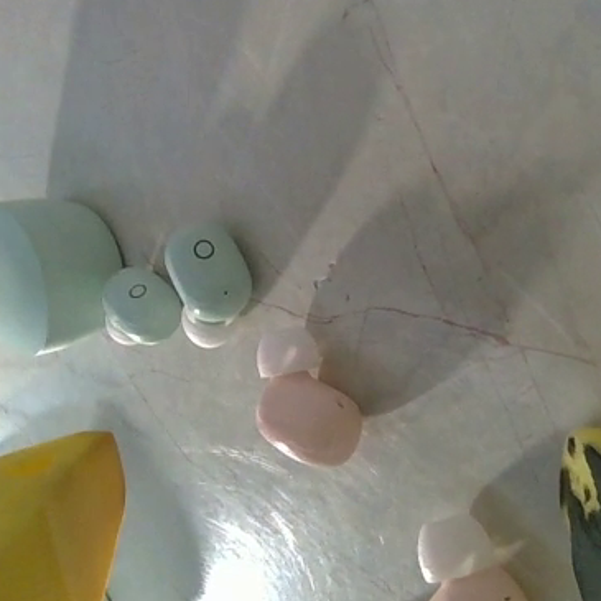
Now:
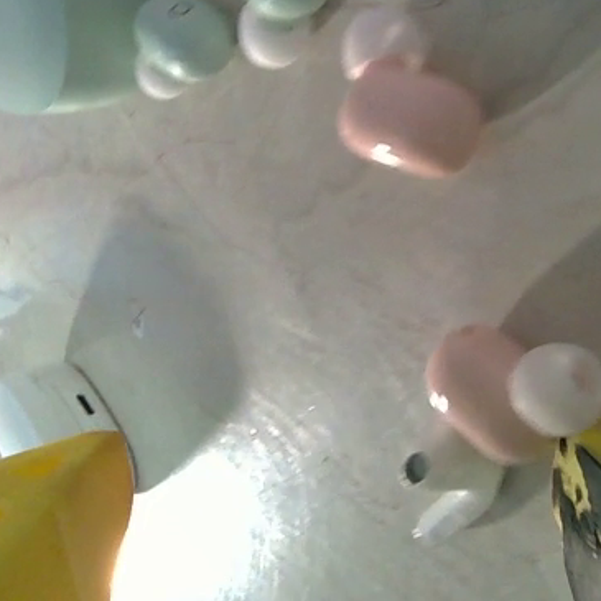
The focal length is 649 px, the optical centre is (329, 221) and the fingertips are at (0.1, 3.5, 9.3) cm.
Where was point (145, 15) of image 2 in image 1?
[111, 290]
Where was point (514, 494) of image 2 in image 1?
out of view
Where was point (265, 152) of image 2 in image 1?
[213, 395]
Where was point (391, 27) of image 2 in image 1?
[289, 350]
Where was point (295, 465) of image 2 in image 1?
out of view
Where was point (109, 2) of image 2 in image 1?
[82, 266]
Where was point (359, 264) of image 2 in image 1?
[289, 499]
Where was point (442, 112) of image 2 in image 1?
[329, 422]
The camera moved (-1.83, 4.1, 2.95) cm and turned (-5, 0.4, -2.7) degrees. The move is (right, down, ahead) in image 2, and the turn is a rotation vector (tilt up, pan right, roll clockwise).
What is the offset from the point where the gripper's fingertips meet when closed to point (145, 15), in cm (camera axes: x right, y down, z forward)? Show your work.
Match in image 1: (111, 290)
Lens distortion: small
Corrected for the turn = (111, 290) rotated by (5, -0.4, 2.7) degrees = (105, 223)
Parallax in y = 223 - 15 = 208 px
Pixels from centre = 223 - 221 = 2 px
Depth = (focal length × move down - pixels from centre × move ahead) / parallax = (649 × 4.1 - 2 × 2.95) / 208 = (2660.9 - 5.9) / 208 = 2655 / 208 = 12.8 cm
Right of the camera = (x - centre x) × depth / focal length = (145 - 329) × 12.8 / 649 = -3.6 cm
Down from the camera = (y - centre y) × depth / focal length = (15 - 221) × 12.8 / 649 = -4.1 cm
From the fingertips = (right, down, depth) - fingertips = (-3.6, -4.1, 12.8) - (0.1, 3.5, 9.3) = (-3.7, -7.6, 3.5) cm
Between the fingers? no
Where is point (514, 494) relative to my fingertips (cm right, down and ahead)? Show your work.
Match in image 1: out of view, so can't triangulate
Depth by eye ≈ 10.7 cm
Right of the camera = (x - centre x) × depth / focal length = (514 - 329) × 10.7 / 649 = 3.1 cm
Down from the camera = (y - centre y) × depth / focal length = (494 - 221) × 10.7 / 649 = 4.5 cm
From the fingertips = (right, down, depth) - fingertips = (3.1, 4.5, 10.7) - (0.1, 3.5, 9.3) = (3.0, 1.0, 1.4) cm
Between the fingers? maybe
